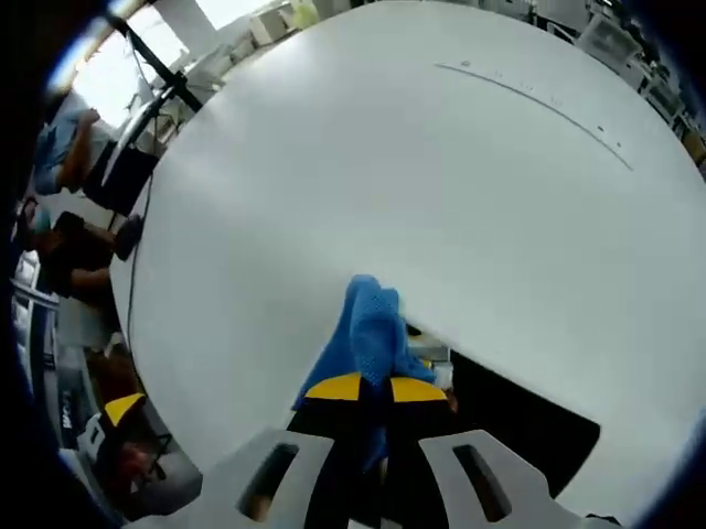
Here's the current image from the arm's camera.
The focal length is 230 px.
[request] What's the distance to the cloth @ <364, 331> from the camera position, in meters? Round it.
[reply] Looks like 0.11 meters.
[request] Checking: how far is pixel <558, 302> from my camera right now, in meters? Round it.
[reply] It's about 0.12 meters away.
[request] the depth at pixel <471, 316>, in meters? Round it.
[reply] The camera is 0.13 meters from pixel <471, 316>.
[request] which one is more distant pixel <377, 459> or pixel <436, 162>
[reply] Pixel <436, 162> is further.
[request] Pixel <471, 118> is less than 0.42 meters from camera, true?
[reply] Yes.
